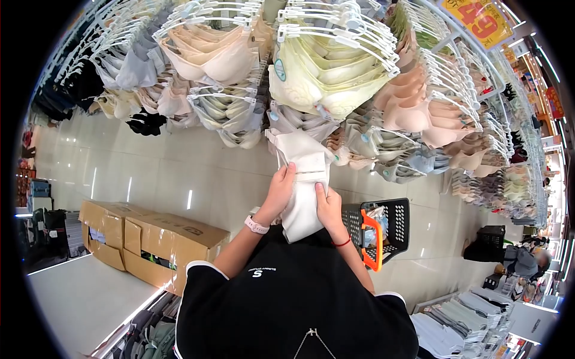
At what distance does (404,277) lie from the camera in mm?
1688

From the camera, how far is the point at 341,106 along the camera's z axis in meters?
0.399

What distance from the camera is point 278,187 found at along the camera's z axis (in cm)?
38.9

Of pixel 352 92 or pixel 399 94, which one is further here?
pixel 399 94

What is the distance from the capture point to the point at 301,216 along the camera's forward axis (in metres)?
0.409

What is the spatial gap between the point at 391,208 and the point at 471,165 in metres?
0.768

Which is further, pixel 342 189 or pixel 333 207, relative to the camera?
pixel 342 189

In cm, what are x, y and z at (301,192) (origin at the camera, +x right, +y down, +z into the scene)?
(0.4, 0.2, 40.2)

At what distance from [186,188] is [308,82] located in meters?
1.356

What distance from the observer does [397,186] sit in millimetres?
1772

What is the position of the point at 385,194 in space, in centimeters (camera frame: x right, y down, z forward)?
(84.4, 2.7, 169.1)

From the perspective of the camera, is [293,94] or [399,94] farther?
[399,94]

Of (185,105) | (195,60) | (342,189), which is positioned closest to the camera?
(195,60)

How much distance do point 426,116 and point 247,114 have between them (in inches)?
24.89

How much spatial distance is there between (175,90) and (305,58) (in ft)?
2.149

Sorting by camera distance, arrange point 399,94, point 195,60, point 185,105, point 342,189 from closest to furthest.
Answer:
point 195,60
point 399,94
point 185,105
point 342,189

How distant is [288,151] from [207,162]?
1.211 m

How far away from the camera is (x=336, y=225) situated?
0.403 metres

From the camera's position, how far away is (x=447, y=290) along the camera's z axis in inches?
69.20

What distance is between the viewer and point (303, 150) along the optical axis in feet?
1.465

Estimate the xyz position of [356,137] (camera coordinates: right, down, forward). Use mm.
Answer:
(264, -254, 803)

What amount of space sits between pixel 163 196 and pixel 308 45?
1539mm

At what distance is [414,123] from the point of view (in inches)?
19.50
